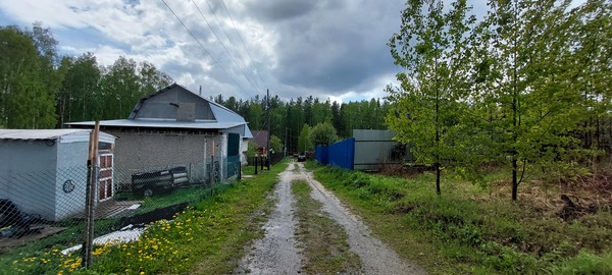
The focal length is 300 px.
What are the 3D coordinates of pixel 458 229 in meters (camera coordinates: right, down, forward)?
(2.80, 1.70, 5.59)

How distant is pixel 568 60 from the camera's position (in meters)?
5.40

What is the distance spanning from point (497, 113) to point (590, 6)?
2.54 meters

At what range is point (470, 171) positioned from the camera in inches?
288

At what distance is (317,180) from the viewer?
18.6m

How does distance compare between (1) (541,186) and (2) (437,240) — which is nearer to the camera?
(2) (437,240)

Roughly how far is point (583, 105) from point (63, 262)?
28.1ft

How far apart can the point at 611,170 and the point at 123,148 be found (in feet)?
60.3

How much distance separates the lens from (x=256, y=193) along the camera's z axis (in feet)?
40.3

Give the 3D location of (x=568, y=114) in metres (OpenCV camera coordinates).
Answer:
(4.99, -0.44, 5.78)

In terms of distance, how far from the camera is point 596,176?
8727mm

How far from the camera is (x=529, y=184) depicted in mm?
9141

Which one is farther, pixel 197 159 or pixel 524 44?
pixel 197 159

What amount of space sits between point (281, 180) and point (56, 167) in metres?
11.0

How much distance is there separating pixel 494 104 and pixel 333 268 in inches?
205

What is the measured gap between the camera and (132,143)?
46.8 feet

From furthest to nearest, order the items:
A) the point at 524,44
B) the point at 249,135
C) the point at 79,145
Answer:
the point at 249,135
the point at 79,145
the point at 524,44

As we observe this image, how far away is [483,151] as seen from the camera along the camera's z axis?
23.9 feet

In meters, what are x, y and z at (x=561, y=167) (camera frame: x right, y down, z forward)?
(5.29, 0.62, 6.30)

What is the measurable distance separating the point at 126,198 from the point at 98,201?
174 cm

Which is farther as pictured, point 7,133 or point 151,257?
point 7,133

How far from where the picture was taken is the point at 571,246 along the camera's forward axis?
4285 millimetres

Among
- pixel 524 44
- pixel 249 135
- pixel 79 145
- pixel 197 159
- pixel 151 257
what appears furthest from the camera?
pixel 249 135
